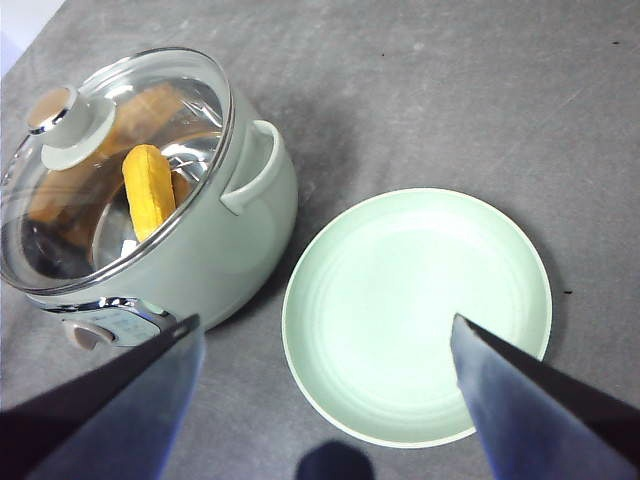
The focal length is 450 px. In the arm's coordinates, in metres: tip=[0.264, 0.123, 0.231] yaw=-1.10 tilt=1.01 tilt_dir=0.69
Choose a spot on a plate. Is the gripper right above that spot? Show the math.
Plate: at (415, 315)
Going straight down, the gripper lands at: (425, 446)
Gap right in the picture ≈ 0.003 m
Gap up in the picture ≈ 0.096 m
Picture right, in the arm's axes = (cos(yaw), sin(yaw)) = (cos(-1.10), sin(-1.10)) = (0.454, -0.891)
Picture up, in the arm's axes = (-sin(yaw), cos(yaw)) = (0.891, 0.454)
Move = gap right × picture right + gap up × picture up = 0.003 × (0.454, -0.891) + 0.096 × (0.891, 0.454) = (0.087, 0.041) m
New position = tip + move = (0.264, 0.123) + (0.087, 0.041) = (0.351, 0.164) m
Distance to move = √(0.087² + 0.041²) = 0.096 m
Lined up (within 0.02 m)? 0.096 ≥ 0.02, so no
